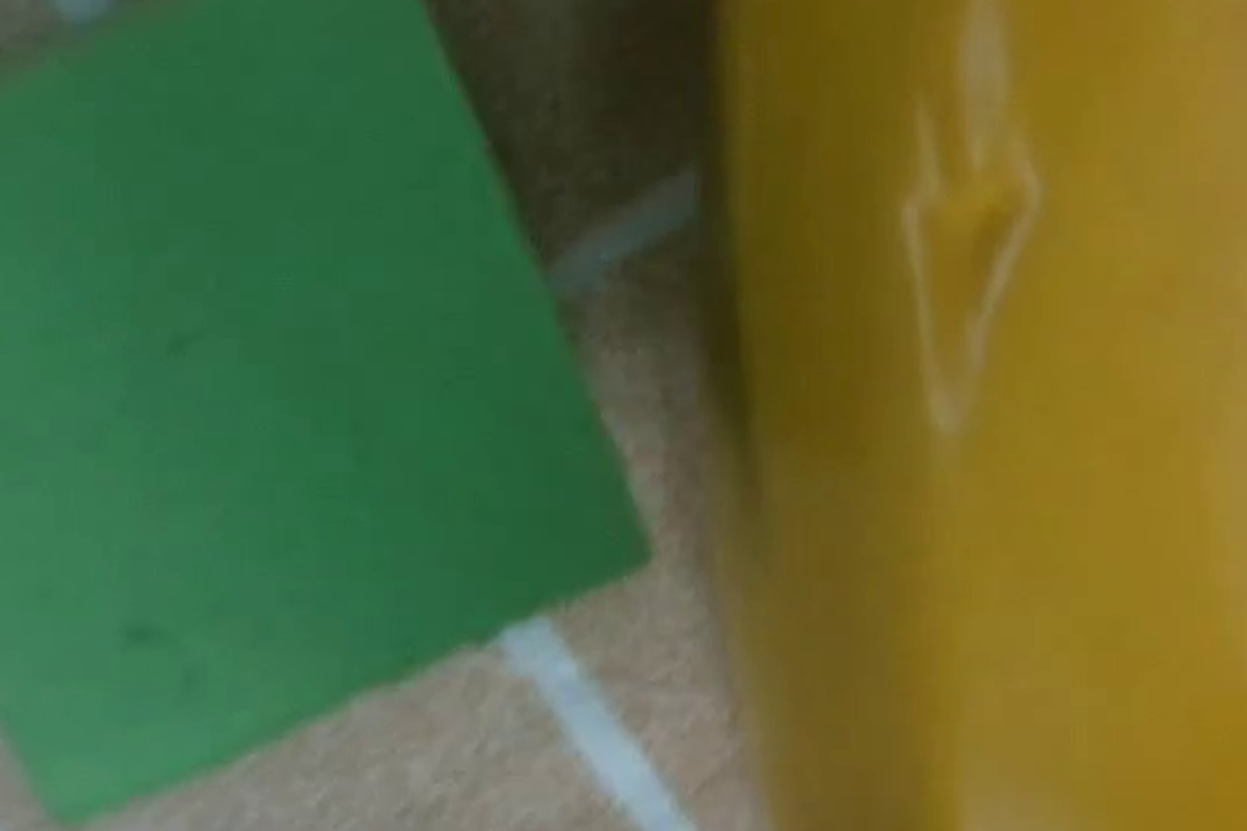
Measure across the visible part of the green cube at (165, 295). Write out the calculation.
Physical size: about 3.7 cm
Endpoints: (52, 54), (354, 695)
Size in the image = sqrt((354 - 52)^2 + (695 - 54)^2) = 709 px
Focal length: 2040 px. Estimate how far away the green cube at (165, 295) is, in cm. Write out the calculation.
Depth = focal length * physical size / size in the image = 2040 * 3.7 / 709 = 10.6 cm
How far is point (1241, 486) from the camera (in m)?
0.10
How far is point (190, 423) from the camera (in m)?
0.11
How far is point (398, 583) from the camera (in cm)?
11.1
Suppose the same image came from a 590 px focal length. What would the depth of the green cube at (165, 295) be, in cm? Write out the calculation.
Depth = focal length * physical size / size in the image = 590 * 3.7 / 709 = 3.1 cm
